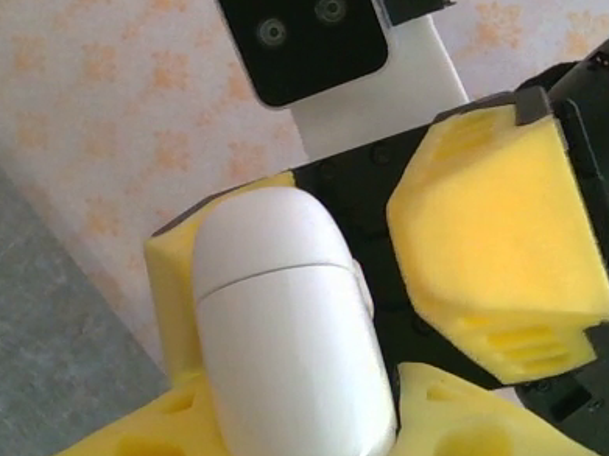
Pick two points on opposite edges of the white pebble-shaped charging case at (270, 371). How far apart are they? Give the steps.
Real size ≈ 2.0 cm
Opposite edges: (211, 386), (379, 346)
Size in pixels = √((379 - 211)² + (386 - 346)²) = 173 px
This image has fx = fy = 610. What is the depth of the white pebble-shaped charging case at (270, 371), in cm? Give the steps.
Distance from the camera = focal length × real size / size in pixels = 610 × 2.0 / 173 = 7.1 cm
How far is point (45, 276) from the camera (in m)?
0.649
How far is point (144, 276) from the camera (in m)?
0.753
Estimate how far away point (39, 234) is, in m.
0.688
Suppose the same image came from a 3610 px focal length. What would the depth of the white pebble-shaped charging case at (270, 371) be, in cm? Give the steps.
Distance from the camera = focal length × real size / size in pixels = 3610 × 2.0 / 173 = 41.7 cm
